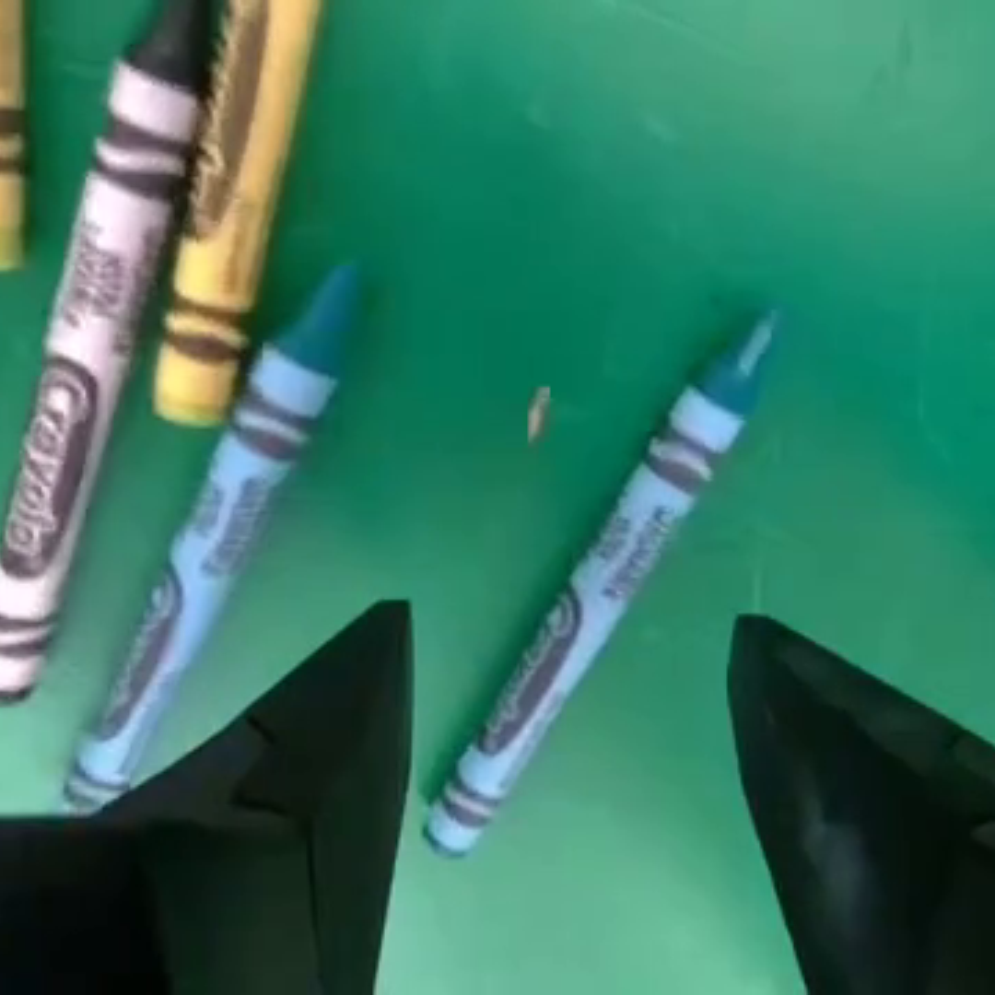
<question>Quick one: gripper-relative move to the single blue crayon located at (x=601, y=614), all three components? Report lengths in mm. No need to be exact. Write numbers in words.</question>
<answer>right: four millimetres, then up: one millimetre, then forward: eight millimetres</answer>
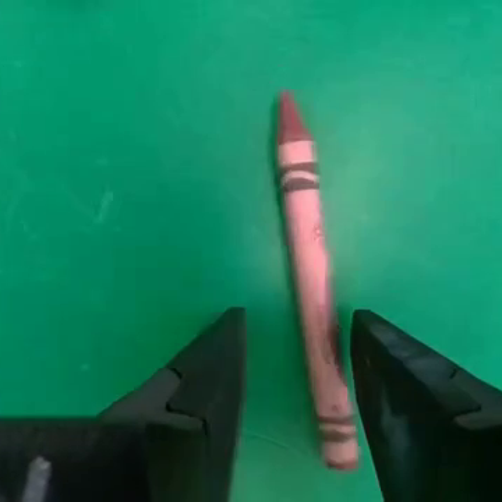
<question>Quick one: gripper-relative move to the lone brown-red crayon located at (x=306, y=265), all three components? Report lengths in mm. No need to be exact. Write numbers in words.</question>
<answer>right: three millimetres, then up: fifteen millimetres, then forward: four millimetres</answer>
